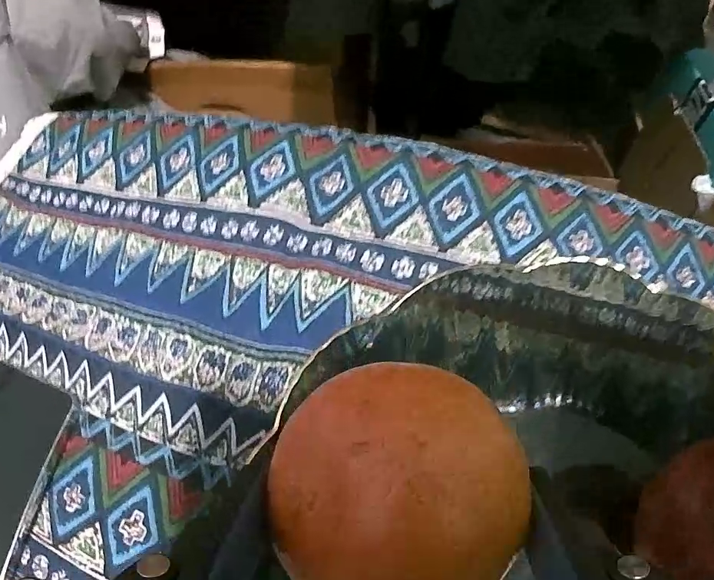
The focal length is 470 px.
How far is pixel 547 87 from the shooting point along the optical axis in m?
0.601

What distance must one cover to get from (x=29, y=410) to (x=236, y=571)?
0.603 ft

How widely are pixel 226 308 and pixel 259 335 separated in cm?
2.4

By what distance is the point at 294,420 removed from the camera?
10.2 cm

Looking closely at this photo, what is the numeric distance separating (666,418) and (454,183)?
0.164m

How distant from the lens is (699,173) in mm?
388

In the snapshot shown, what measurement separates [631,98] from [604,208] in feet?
1.323

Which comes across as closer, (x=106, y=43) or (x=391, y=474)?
(x=391, y=474)

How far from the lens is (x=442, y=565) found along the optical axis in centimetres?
7.9

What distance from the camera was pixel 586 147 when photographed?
61.9cm

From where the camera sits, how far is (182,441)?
0.646 feet

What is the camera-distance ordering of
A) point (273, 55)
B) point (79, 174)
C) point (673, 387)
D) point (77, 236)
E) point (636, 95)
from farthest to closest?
point (273, 55)
point (636, 95)
point (79, 174)
point (77, 236)
point (673, 387)

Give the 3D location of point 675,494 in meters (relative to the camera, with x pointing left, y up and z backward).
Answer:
(-0.108, -0.066, -0.121)

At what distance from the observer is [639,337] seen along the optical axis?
176mm

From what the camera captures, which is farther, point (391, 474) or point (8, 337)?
point (8, 337)

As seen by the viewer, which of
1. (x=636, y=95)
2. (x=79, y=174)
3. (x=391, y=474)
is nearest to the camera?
(x=391, y=474)

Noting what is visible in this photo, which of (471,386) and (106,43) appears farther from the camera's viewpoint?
(106,43)

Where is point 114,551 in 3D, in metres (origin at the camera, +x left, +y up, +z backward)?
(0.111, -0.111, -0.165)

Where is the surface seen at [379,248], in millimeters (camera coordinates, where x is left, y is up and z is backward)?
(-12, 22, -246)

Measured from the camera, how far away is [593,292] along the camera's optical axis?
178mm

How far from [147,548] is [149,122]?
27.1 cm

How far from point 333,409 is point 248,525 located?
3.1cm

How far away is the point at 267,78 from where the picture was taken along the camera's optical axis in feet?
2.123
